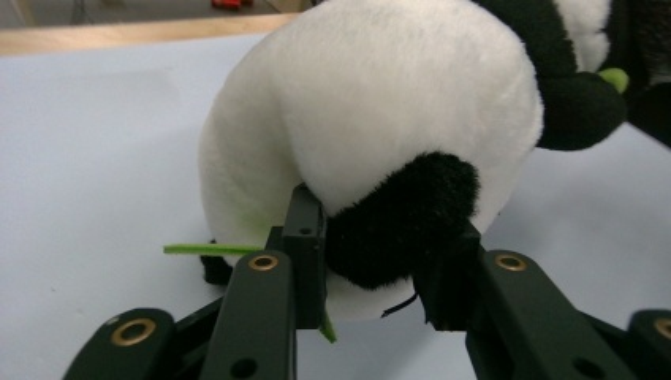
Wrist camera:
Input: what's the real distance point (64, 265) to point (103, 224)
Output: 2.4 cm.
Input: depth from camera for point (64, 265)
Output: 14.8 cm.
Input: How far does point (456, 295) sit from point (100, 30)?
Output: 35.8 cm.
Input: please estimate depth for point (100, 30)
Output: 29.7 cm.
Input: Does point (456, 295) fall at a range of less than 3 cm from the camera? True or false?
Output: False.
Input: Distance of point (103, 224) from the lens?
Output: 16.4 cm.
